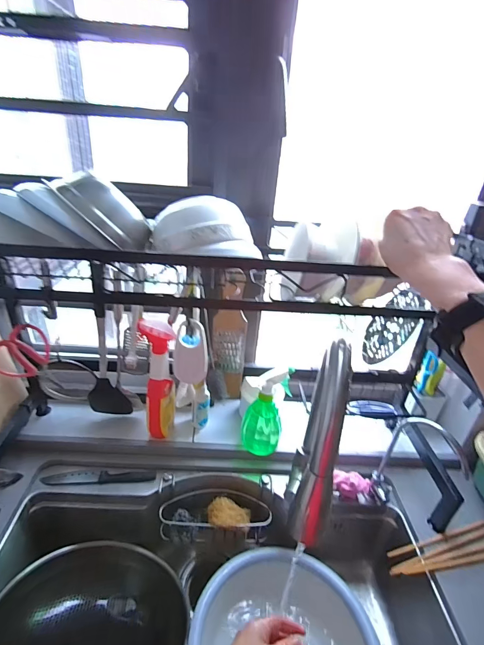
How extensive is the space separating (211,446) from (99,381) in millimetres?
289

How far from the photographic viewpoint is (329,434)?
1.305 ft

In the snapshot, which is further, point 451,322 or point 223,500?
point 223,500

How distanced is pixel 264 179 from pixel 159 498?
26.12 inches

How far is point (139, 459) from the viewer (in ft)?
2.457

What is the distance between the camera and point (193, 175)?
2.181 ft

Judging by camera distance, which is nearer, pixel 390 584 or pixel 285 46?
pixel 285 46

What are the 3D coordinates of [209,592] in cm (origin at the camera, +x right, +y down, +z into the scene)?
(-6.1, 50.2, 62.4)

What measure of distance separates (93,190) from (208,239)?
162mm

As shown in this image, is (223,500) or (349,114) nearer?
(223,500)

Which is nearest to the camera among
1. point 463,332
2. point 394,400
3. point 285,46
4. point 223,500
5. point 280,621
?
point 463,332

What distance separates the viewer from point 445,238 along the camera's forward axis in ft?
1.229

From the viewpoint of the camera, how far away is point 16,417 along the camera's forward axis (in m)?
0.687

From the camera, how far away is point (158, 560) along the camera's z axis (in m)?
0.686

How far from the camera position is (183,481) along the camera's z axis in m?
0.727

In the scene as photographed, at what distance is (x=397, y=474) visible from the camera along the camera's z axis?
794 mm

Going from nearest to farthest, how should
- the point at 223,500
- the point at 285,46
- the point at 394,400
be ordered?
the point at 285,46
the point at 223,500
the point at 394,400

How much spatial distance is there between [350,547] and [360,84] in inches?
42.37

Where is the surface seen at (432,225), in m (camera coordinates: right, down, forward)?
(0.200, -0.101, 0.374)

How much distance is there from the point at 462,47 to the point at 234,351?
2.499 feet

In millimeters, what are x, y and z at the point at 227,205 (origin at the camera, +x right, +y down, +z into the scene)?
(-22, -163, 492)

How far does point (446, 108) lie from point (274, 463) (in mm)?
844

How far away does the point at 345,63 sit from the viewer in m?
0.828
